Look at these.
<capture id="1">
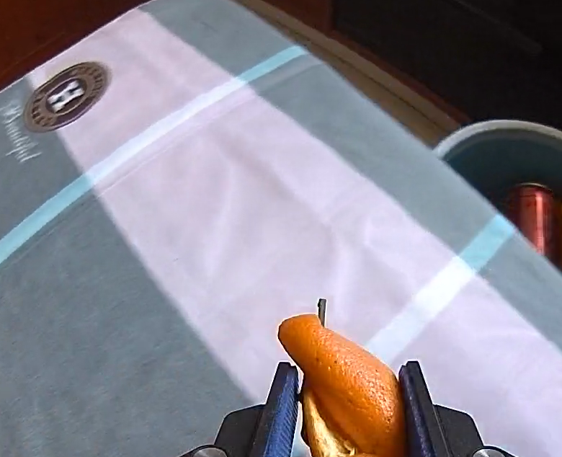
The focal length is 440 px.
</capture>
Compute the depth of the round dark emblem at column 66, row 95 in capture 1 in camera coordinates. Roughly 34.5 centimetres
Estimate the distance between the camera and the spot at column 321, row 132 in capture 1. Roughly 29.0 centimetres
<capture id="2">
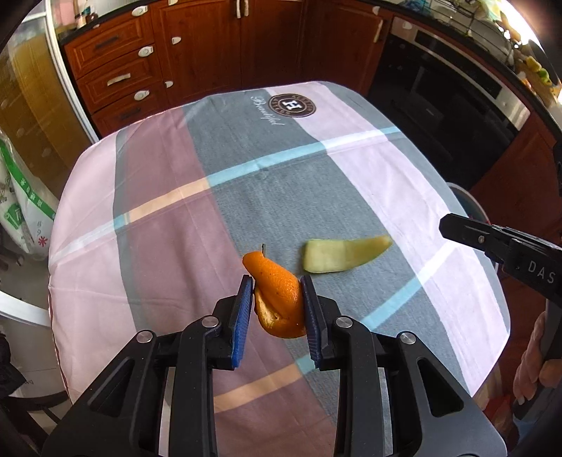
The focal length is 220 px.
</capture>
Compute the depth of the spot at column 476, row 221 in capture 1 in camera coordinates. Roughly 24.5 centimetres
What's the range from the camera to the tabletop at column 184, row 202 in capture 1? Roughly 26.9 centimetres
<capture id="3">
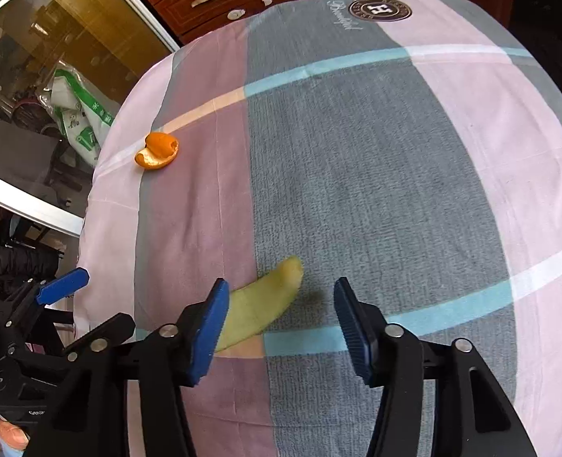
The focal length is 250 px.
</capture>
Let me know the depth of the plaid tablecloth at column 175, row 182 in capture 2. Roughly 23.5 centimetres
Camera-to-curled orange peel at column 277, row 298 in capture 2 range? Roughly 10.0 centimetres
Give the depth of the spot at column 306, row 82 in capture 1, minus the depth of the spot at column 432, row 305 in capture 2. 13.8 centimetres
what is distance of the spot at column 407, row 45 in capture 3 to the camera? Roughly 16.4 centimetres
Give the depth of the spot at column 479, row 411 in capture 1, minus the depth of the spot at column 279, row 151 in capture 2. -7.9 centimetres
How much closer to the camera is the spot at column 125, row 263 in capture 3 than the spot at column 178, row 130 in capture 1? 10.5 centimetres
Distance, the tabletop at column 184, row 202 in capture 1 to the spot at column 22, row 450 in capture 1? Roughly 17.7 centimetres
